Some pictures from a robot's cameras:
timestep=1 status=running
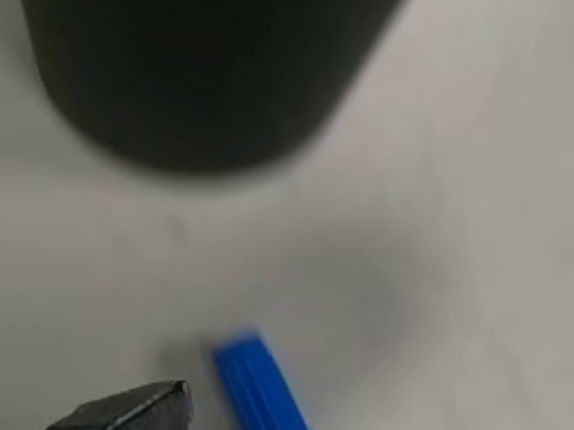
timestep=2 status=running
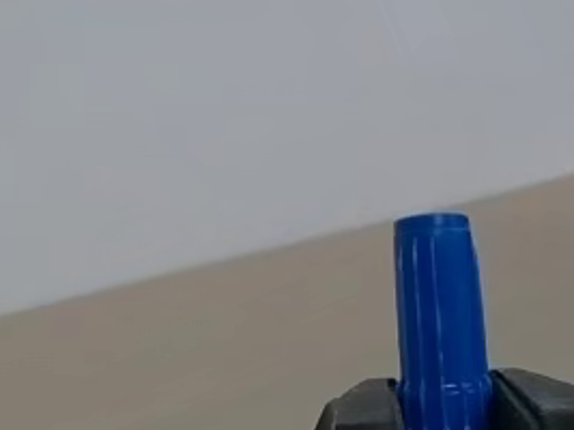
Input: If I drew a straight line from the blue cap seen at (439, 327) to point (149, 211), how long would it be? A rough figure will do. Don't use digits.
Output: Fifty-four centimetres
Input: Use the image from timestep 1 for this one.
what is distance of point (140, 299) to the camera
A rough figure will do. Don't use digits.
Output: Sixteen centimetres
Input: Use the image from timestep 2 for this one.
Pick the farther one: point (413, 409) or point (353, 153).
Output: Point (353, 153)
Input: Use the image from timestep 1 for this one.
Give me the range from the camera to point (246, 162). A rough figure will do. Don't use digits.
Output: Seventeen centimetres
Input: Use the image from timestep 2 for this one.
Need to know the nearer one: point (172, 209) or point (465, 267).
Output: Point (465, 267)
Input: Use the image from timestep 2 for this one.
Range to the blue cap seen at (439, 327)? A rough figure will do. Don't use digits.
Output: Nine centimetres
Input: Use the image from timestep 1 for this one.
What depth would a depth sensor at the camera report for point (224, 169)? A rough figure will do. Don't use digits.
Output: Seventeen centimetres
